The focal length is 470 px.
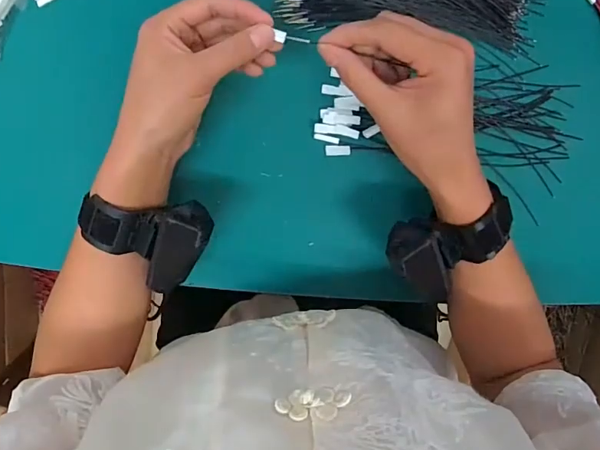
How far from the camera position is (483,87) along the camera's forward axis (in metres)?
0.370

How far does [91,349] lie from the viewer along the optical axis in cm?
31.5

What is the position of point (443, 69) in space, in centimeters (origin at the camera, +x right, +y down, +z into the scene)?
(8.2, -8.3, 24.3)

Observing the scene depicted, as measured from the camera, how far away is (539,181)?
389 millimetres

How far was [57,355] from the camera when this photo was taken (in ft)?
1.028

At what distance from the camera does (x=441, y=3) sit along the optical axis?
348 millimetres

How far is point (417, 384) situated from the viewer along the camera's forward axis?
0.274 m

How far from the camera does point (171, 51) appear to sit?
26.7 centimetres

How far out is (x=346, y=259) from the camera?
396 mm

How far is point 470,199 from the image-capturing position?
293mm
